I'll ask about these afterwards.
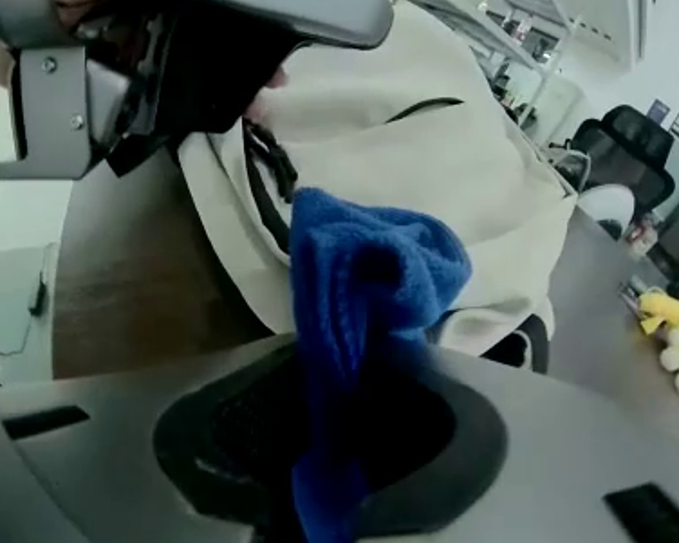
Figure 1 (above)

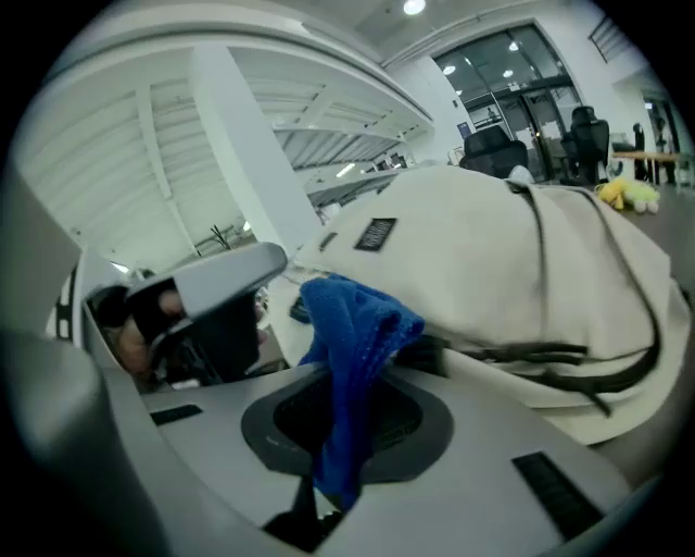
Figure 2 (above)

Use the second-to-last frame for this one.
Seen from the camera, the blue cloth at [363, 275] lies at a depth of 0.09 meters.
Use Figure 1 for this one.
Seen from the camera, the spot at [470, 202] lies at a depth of 0.18 meters.
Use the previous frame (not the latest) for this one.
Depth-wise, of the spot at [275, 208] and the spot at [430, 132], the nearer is the spot at [275, 208].
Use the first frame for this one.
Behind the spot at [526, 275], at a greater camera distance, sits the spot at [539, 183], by 0.07 meters.
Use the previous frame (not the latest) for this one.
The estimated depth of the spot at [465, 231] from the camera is 0.17 meters.
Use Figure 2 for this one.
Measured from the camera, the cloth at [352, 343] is 0.09 meters away.
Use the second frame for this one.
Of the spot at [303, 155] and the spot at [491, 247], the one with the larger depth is the spot at [303, 155].
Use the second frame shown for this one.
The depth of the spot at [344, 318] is 0.09 meters.
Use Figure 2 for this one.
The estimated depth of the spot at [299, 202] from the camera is 0.64 meters.
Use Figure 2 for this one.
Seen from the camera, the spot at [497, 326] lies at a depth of 0.08 meters.
